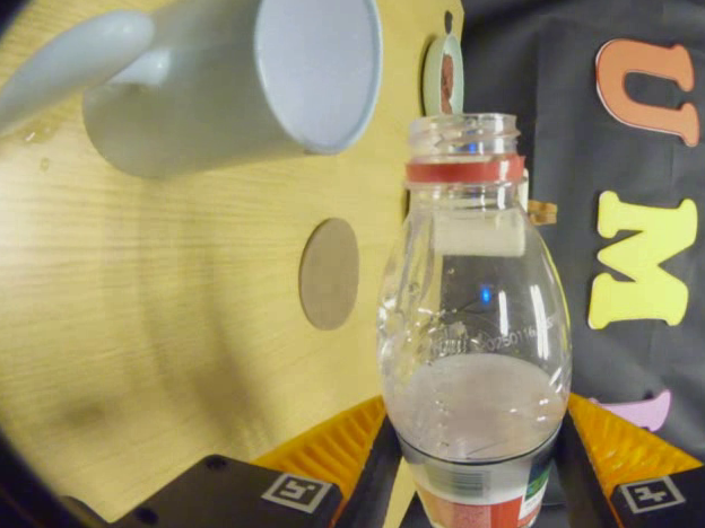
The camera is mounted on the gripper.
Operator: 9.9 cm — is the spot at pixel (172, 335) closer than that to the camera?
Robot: No.
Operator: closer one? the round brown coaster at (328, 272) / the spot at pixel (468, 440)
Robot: That would be the spot at pixel (468, 440).
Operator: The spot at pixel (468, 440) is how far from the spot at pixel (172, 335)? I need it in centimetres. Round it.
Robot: roughly 18 cm
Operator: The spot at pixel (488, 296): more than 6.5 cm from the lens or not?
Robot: Yes.
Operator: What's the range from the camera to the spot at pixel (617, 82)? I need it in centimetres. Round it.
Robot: 62 cm.
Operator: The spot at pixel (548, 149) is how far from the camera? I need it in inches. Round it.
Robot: Somewhere near 27 in.
